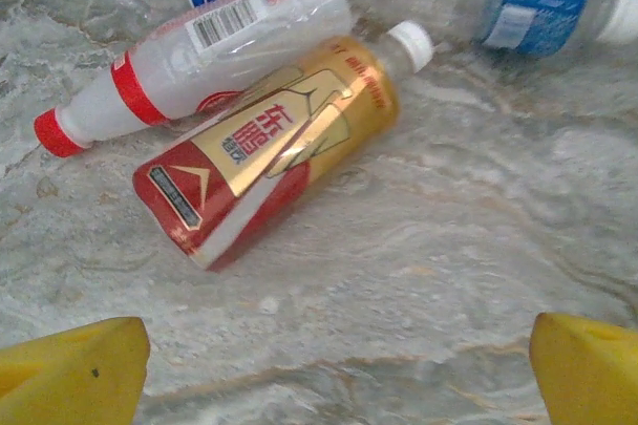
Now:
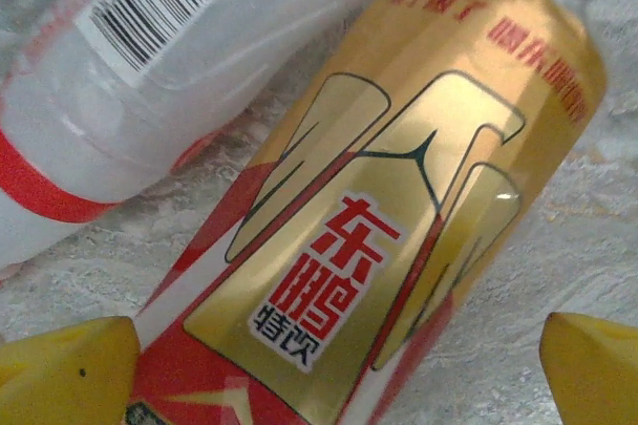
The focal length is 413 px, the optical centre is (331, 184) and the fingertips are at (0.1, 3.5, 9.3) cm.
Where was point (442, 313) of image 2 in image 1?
[303, 168]
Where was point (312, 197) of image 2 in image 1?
[261, 101]
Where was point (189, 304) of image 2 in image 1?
[196, 134]
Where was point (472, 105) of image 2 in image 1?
[333, 82]
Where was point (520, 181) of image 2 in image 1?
[349, 120]
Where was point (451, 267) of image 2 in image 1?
[311, 144]
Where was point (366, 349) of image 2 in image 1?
[265, 164]
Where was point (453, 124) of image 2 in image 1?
[324, 87]
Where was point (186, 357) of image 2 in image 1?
[187, 152]
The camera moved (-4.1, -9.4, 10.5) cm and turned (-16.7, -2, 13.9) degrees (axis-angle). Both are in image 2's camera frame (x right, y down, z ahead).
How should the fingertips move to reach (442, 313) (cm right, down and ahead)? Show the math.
Same point in image 1: (303, 168)
Lens distortion: small
Without the rotation = (303, 168) rotated by (16.7, 2, -13.9) degrees = (298, 50)
Parallax in y = 50 - 313 = -263 px
Pixels from centre = 50 - 184 = -134 px
Depth = (focal length · move down - pixels from centre · move ahead) / parallax = (413 · (-9.4) - (-134) · 10.5) / (-263) = (-3882.2 - (-1407)) / (-263) = -2475.2 / (-263) = 9.4 cm
Right of the camera = (x - centre x) · depth / focal length = (442 - 331) · 9.4 / 413 = 2.5 cm
Down from the camera = (y - centre y) · depth / focal length = (313 - 184) · 9.4 / 413 = 2.9 cm
From the fingertips = (right, down, depth) - fingertips = (2.5, 2.9, 9.4) - (0.1, 3.5, 9.3) = (2.4, -0.6, 0.1) cm
Between the fingers? maybe
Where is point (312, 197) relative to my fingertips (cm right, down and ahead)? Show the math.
Same point in image 1: (261, 101)
Lens distortion: small
Without the rotation = (261, 101) rotated by (16.7, 2, -13.9) degrees = (234, -13)
Parallax in y = -13 - 197 = -210 px
Pixels from centre = -13 - 184 = -197 px
Depth = (focal length · move down - pixels from centre · move ahead) / parallax = (413 · (-9.4) - (-197) · 10.5) / (-210) = (-3882.2 - (-2068.5)) / (-210) = -1813.7 / (-210) = 8.6 cm
Right of the camera = (x - centre x) · depth / focal length = (312 - 331) · 8.6 / 413 = -0.4 cm
Down from the camera = (y - centre y) · depth / focal length = (197 - 184) · 8.6 / 413 = 0.3 cm
From the fingertips = (right, down, depth) - fingertips = (-0.4, 0.3, 8.6) - (0.1, 3.5, 9.3) = (-0.5, -3.2, -0.7) cm
Between the fingers? no
